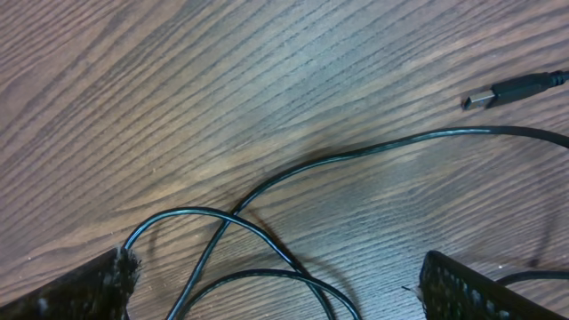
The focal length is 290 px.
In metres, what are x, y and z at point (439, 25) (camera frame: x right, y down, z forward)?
(0.093, -0.079, 0.169)

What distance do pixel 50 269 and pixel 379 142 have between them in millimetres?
270

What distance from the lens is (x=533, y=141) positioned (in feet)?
0.557

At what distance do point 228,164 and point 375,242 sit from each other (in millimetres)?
111

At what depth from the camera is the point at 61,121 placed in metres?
0.211

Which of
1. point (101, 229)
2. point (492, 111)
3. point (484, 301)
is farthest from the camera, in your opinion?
point (101, 229)

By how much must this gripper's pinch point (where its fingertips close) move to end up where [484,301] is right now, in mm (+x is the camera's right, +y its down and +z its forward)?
(48, -1, -28)

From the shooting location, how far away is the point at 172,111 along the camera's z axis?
198 millimetres

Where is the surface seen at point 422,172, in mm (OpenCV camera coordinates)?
(89, 9, 181)

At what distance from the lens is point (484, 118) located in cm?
17.2

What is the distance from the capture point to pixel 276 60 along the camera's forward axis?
18.4 cm

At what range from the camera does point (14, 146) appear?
0.219 metres

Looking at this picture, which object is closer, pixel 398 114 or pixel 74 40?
pixel 398 114

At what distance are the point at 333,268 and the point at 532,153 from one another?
0.461 feet

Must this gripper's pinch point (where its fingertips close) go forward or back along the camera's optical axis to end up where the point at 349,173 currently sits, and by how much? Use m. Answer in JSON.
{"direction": "forward", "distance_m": 0.092}

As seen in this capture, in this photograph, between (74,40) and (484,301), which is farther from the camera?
(74,40)

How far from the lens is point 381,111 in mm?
179

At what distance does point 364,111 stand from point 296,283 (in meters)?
0.126

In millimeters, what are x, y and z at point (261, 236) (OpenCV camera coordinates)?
(-14, 54, 198)

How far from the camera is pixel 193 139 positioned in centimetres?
19.8

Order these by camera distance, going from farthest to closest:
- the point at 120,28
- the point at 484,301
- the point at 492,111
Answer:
the point at 120,28 → the point at 492,111 → the point at 484,301

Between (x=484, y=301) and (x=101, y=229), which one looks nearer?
(x=484, y=301)

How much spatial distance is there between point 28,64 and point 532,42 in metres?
0.331

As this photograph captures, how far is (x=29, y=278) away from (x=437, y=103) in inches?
13.07

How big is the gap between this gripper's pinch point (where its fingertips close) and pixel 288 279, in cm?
11.8

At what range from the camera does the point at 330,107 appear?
0.602 ft

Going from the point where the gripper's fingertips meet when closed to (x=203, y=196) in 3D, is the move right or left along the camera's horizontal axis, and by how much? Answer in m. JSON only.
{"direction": "left", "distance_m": 0.055}
